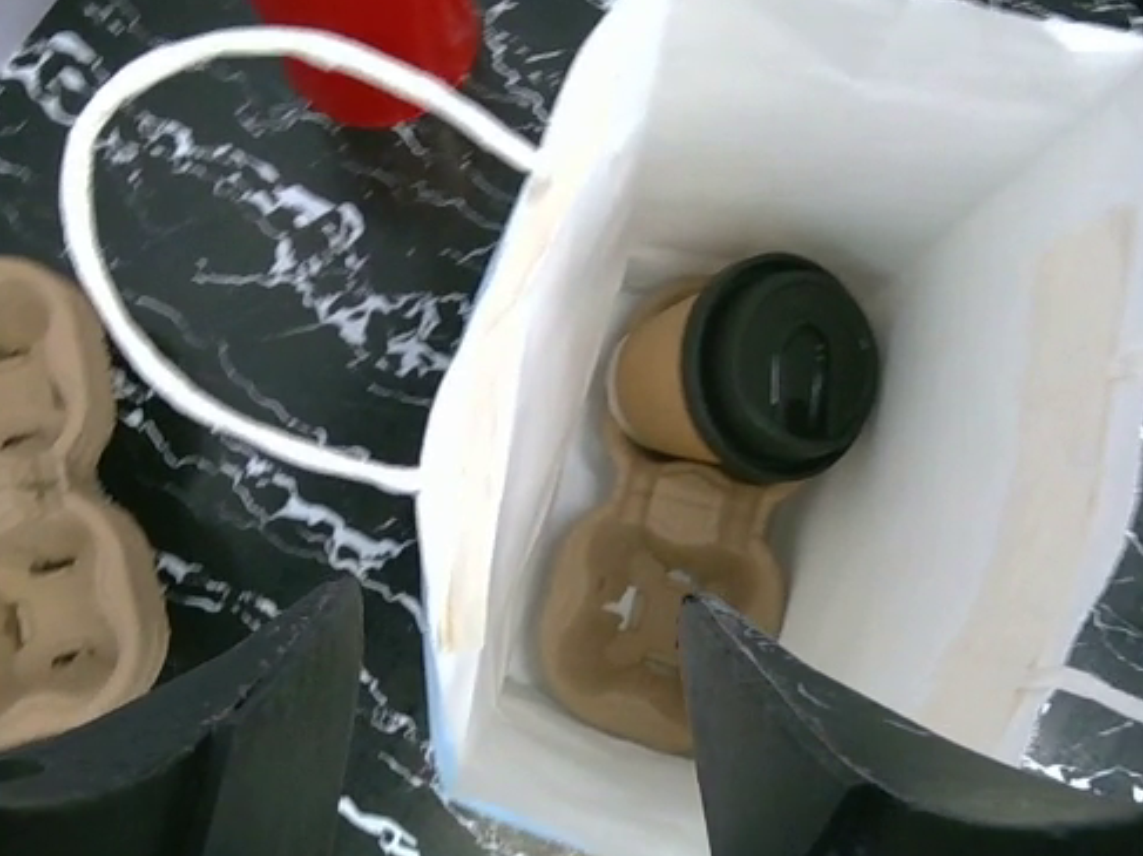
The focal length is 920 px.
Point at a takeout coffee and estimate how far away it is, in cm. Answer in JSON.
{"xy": [749, 378], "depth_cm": 33.8}
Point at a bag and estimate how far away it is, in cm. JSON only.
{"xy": [963, 155], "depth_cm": 26.8}
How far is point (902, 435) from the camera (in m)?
0.326
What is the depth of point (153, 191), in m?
0.482
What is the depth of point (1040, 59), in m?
0.217
